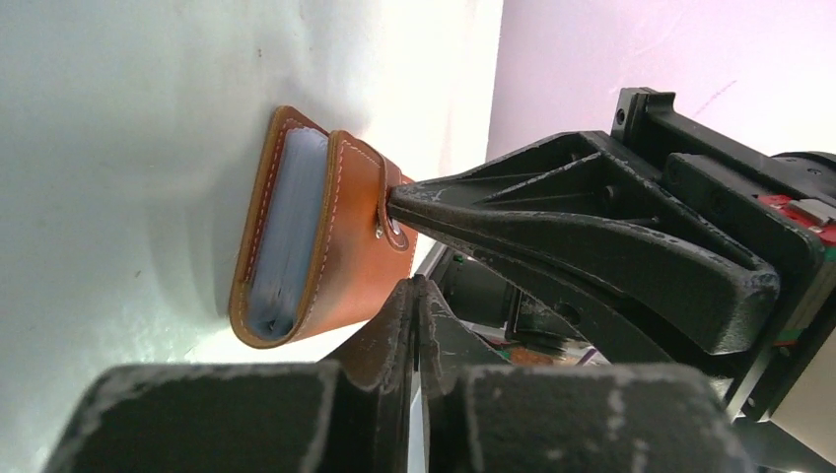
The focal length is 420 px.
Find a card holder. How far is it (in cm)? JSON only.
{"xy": [355, 253], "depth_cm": 15.1}
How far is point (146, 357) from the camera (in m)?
0.10
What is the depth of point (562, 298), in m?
0.14
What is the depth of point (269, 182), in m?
0.13
